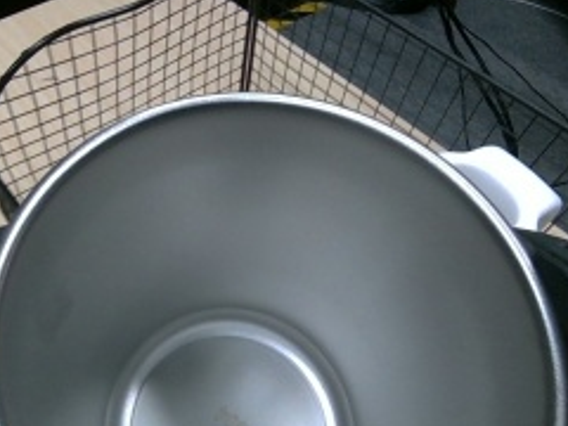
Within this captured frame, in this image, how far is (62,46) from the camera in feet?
1.542

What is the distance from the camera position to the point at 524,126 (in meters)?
1.457

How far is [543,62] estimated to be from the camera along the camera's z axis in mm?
1673

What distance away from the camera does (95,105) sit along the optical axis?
1.409 ft

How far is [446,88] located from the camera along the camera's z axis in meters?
1.439

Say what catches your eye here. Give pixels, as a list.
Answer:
- steel cup (266, 320)

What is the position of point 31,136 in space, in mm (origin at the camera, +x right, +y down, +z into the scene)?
(-209, -64, 400)

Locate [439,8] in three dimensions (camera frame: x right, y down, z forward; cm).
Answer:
(49.3, -66.4, 175.1)

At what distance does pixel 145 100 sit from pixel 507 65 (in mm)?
1471

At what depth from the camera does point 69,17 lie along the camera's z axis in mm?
496

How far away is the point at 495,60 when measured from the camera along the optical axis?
5.396ft

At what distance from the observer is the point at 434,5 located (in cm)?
177.1
